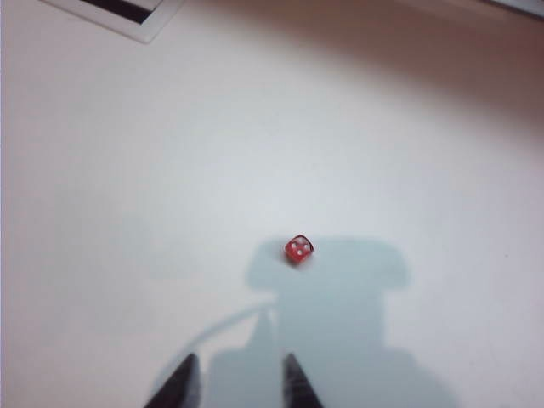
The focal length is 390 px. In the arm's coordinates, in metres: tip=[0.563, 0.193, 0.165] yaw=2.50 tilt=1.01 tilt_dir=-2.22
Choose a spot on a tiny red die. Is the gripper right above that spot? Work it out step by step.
Tiny red die: pixel (297, 248)
Going straight down, the gripper lands at: (256, 375)
Error right in the picture ≈ 0.020 m
Error up in the picture ≈ 0.062 m
Picture right, in the arm's axes = (cos(yaw), sin(yaw)) = (cos(2.50), sin(2.50)) = (-0.801, 0.598)
Picture up, in the arm's axes = (-sin(yaw), cos(yaw)) = (-0.598, -0.801)
Move = error right · picture right + error up · picture up = 0.020 · (-0.801, 0.598) + 0.062 · (-0.598, -0.801) = (-0.053, -0.038) m
Target = tip + move = (0.563, 0.193) + (-0.053, -0.038) = (0.510, 0.155) m
Distance to move = √((-0.053)² + (-0.038)²) = 0.065 m
Lined up (within 0.02 m)? 0.065 ≥ 0.02, so no
